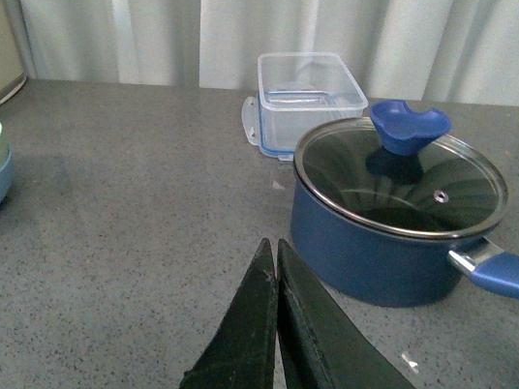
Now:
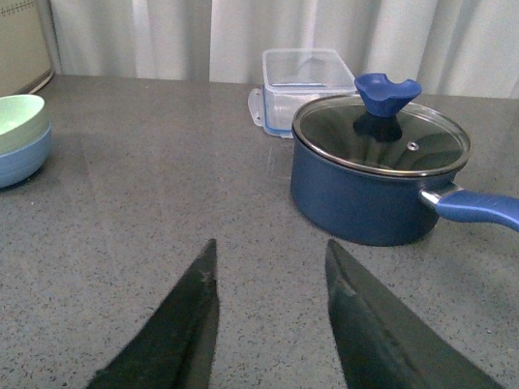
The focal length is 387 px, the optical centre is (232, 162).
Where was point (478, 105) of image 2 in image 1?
[494, 115]
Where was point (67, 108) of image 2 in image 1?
[39, 122]
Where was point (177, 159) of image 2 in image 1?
[161, 188]
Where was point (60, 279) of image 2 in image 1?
[13, 361]
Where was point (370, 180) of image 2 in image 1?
[389, 240]
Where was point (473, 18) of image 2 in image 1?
[490, 19]
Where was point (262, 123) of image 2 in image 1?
[258, 141]
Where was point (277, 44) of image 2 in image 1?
[274, 46]
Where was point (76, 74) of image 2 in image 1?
[52, 79]
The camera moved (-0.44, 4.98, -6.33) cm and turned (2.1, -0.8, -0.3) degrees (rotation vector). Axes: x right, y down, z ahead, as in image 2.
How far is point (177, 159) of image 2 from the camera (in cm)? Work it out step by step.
Same point in image 1: (161, 188)
Lens distortion: small
Without the rotation = (161, 188) rotated by (-2.1, 0.8, 0.3) degrees = (166, 202)
Disparity in y = 202 - 159 = 43 px
Pixels from centre = 202 - 162 = 40 px
Depth = (focal length × move down - pixels from centre × move ahead) / disparity = (387 × 4.98 - 40 × (-6.33)) / 43 = (1927.26 - (-253.2)) / 43 = 2180.46 / 43 = 50.7 cm
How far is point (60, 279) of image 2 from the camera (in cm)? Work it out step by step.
Same point in image 1: (13, 361)
Lens distortion: small
Without the rotation = (13, 361) rotated by (-2.1, 0.8, 0.3) degrees = (15, 376)
Disparity in y = 376 - 279 = 97 px
Pixels from centre = 376 - 162 = 214 px
Depth = (focal length × move down - pixels from centre × move ahead) / disparity = (387 × 4.98 - 214 × (-6.33)) / 97 = (1927.26 - (-1354.62)) / 97 = 3281.88 / 97 = 33.8 cm
